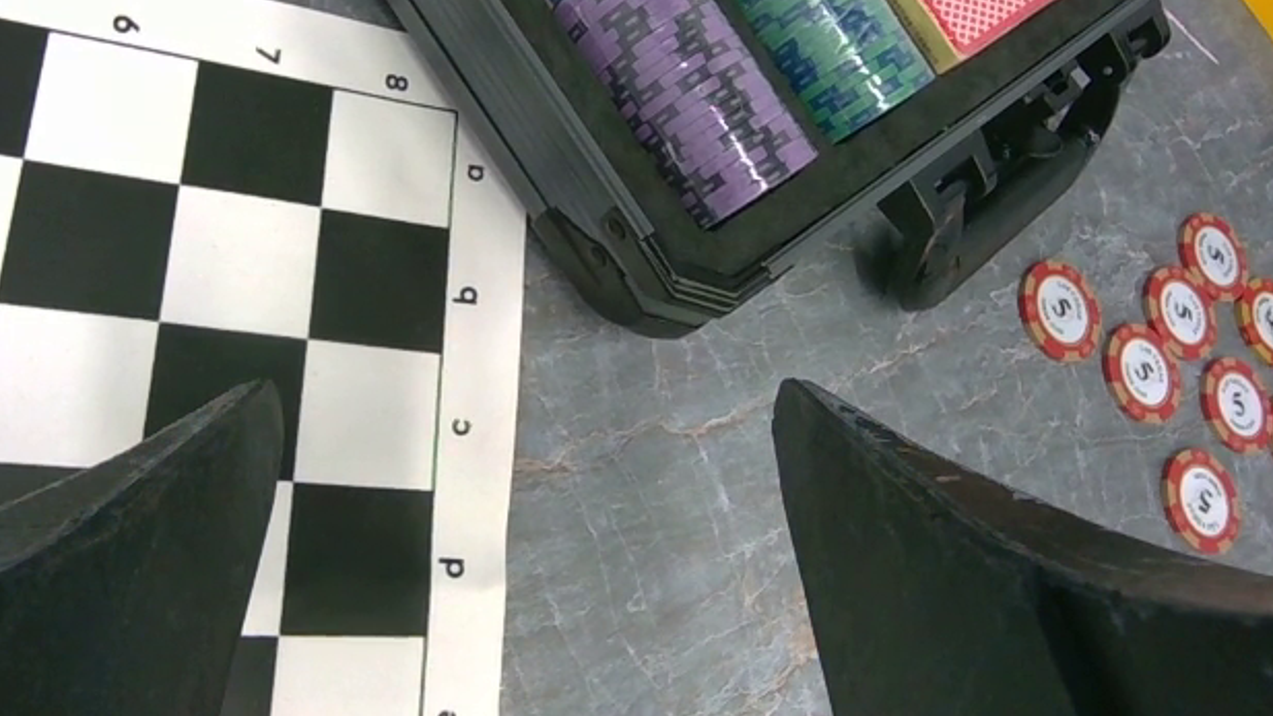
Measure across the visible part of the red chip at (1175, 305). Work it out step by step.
True size ≈ 4.0 cm
Edges: (1151, 275), (1210, 347)
Size in the image = sqrt((1210 - 1151)^2 + (347 - 275)^2) = 93 px
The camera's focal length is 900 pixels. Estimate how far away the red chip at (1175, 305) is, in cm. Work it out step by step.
Distance from the camera = focal length * true size / size in the image = 900 * 4.0 / 93 = 38.7 cm
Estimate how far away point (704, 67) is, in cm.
21.5
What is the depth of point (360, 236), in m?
0.248
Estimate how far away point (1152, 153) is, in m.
0.389
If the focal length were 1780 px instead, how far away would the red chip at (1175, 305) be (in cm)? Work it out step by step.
Distance from the camera = focal length * true size / size in the image = 1780 * 4.0 / 93 = 76.6 cm
